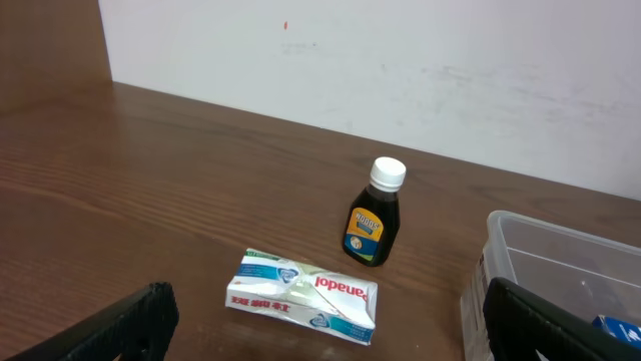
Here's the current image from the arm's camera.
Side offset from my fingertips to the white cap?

Right 56 mm.

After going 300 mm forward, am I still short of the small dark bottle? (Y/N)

N.

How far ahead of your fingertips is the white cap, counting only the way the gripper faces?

About 192 mm.

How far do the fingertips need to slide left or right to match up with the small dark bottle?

Right 48 mm.

